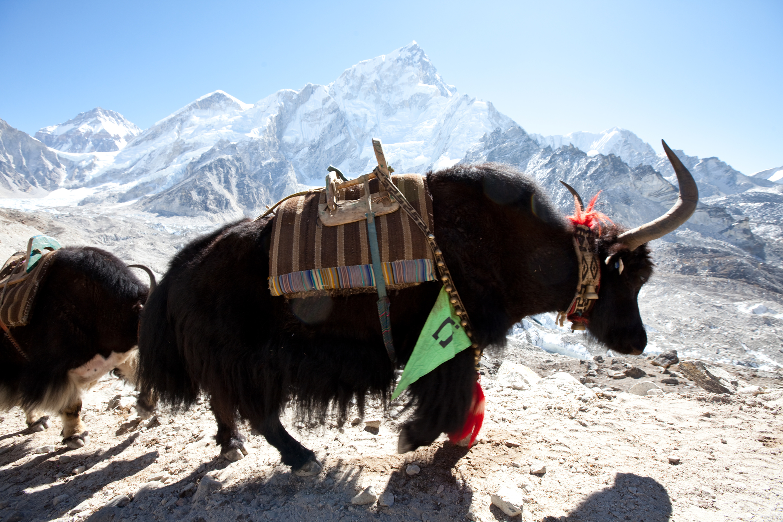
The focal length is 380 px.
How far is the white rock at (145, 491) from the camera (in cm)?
199.3
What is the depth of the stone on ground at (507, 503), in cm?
165.5
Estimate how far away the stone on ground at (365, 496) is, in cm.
172.7
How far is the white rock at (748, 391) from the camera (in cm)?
314.1
